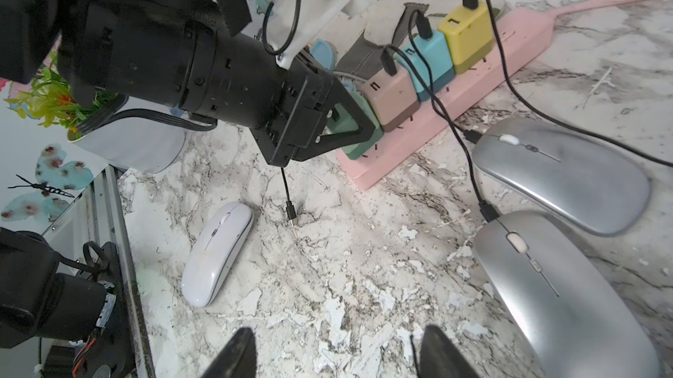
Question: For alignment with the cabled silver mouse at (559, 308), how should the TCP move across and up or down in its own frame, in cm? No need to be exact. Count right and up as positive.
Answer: [+14, -6]

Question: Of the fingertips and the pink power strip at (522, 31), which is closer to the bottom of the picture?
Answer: the fingertips

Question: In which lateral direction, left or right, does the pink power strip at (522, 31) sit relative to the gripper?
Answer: right

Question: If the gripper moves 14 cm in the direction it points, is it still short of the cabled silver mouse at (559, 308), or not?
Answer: no

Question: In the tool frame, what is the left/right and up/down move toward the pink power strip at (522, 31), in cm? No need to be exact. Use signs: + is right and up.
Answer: [+18, +7]

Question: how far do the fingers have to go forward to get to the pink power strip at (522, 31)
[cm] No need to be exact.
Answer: 25

